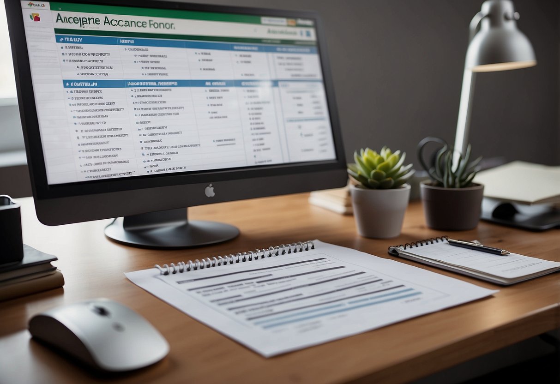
<question>How long is the spiral binding coil near column 234, row 258 in actual size?</question>
<answer>180 millimetres.</answer>
<question>What would you say the width of the white computer mouse is?</question>
<answer>58 millimetres.</answer>
<question>Tell me the distance from the viewpoint to the dark brown pot near column 451, row 207.</question>
<answer>1050 millimetres.</answer>
<question>The paper with blue lines: how long?</question>
<answer>357 millimetres.</answer>
<question>What distance is the spiral binding coil near column 234, row 258 from the camera at?</question>
<answer>884 millimetres.</answer>
<question>narrower than 200 millimetres, the dark brown pot near column 451, row 207?</question>
<answer>Yes.</answer>
<question>What is the maximum extent of the white computer mouse?</question>
<answer>118 millimetres.</answer>
<question>Tell me how wide the pen is.</question>
<answer>8 millimetres.</answer>
